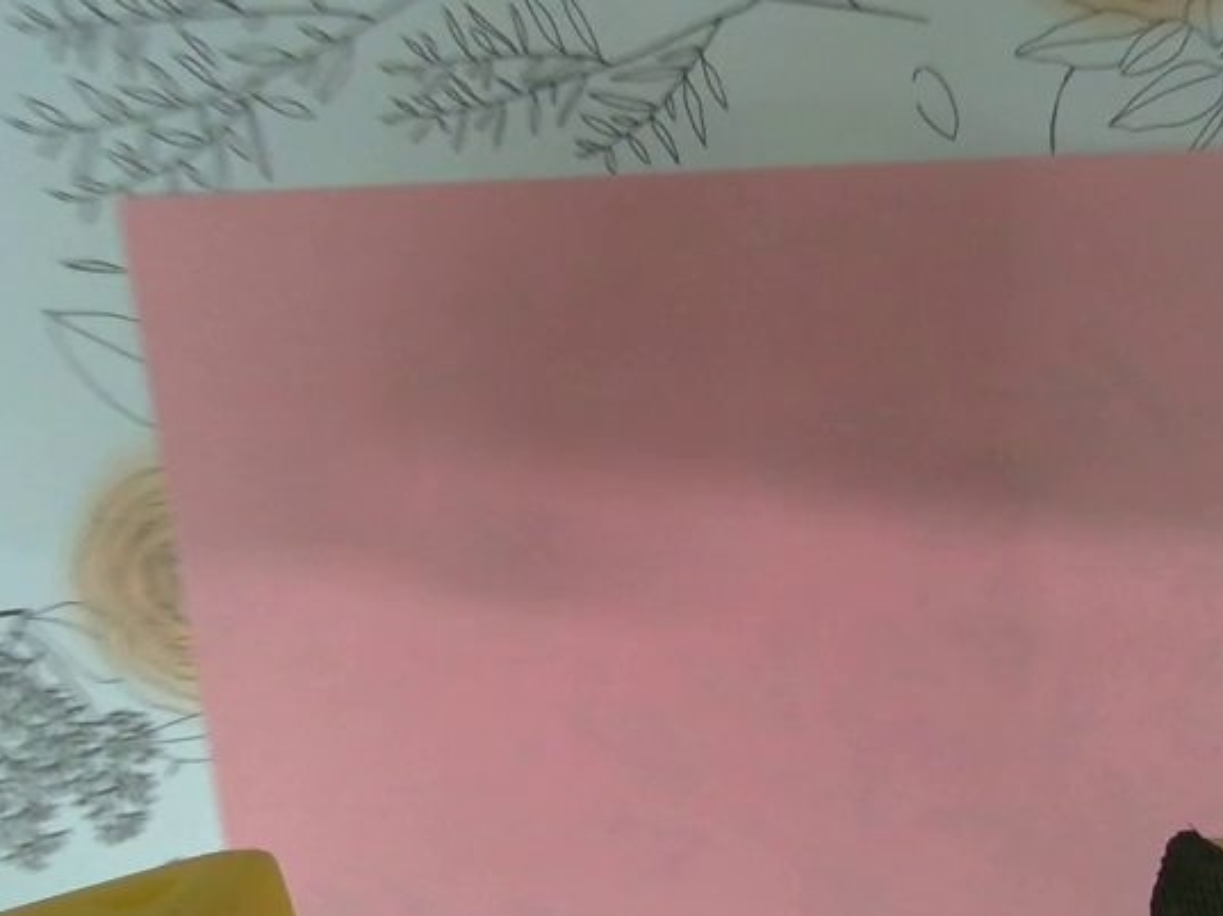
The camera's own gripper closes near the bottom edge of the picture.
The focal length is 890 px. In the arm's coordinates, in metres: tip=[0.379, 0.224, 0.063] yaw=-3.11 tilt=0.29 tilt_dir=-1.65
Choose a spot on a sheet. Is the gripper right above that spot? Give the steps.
Sheet: pixel (757, 616)
Spot straight below the gripper: (712, 718)
Gap right in the image ~ 0.008 m
Gap up in the image ~ 0.017 m
Image right, in the arm's axes = (cos(yaw), sin(yaw)) = (cos(-3.11), sin(-3.11)) = (-1.000, -0.032)
Image up, in the arm's axes = (-sin(yaw), cos(yaw)) = (0.032, -1.000)
Move = gap right * image right + gap up * image up = 0.008 * (-1.000, -0.032) + 0.017 * (0.032, -1.000) = (-0.007, -0.017) m
New position = tip + move = (0.379, 0.224) + (-0.007, -0.017) = (0.372, 0.207) m
Length of the move = sqrt((-0.007)**2 + (-0.017)**2) = 0.018 m
Lined up (within 0.02 m)? 0.018 < 0.02, so yes
